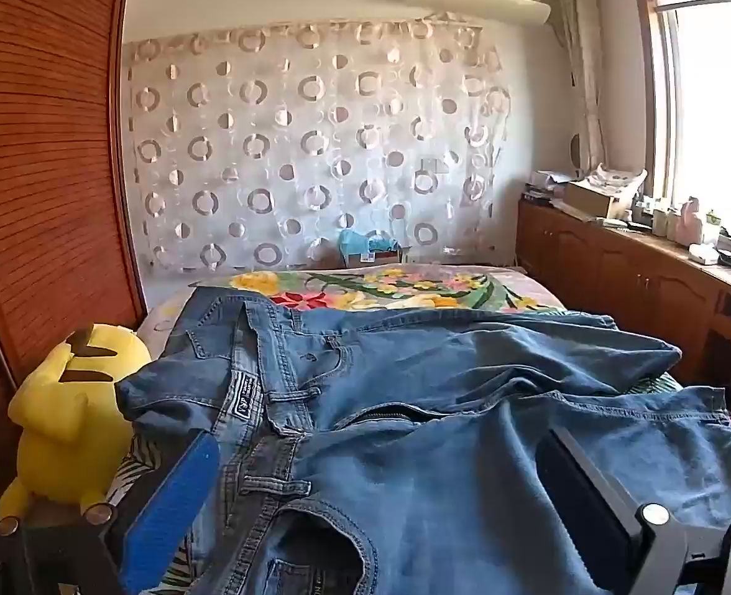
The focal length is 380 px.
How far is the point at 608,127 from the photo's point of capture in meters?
1.800

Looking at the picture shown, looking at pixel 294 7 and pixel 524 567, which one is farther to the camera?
pixel 294 7

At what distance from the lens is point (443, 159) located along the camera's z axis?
7.000 ft

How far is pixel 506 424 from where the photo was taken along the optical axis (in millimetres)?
333

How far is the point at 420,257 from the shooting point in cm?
233.1

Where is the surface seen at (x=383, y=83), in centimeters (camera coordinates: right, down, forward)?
(9.5, -122.0, 194.6)

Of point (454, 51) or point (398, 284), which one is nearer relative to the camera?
point (398, 284)

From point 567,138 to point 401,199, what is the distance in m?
1.269

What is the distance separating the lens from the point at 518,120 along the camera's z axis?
2.122m

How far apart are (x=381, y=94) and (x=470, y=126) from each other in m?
0.560

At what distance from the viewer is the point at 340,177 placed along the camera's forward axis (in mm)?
2129

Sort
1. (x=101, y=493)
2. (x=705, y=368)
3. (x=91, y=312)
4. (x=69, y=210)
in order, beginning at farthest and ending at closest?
(x=705, y=368) > (x=91, y=312) > (x=69, y=210) > (x=101, y=493)

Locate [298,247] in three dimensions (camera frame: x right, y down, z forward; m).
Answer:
(-0.395, -0.296, 2.222)

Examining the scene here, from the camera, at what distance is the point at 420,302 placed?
1312mm

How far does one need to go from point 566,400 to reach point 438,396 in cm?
14.0

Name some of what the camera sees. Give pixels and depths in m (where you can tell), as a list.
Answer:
- wooden wardrobe (13, 190)
- yellow plush toy (69, 420): 0.427 m
- bed (386, 286): 1.459 m

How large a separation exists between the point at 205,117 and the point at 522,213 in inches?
78.63

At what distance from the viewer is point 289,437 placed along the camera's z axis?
30.4cm
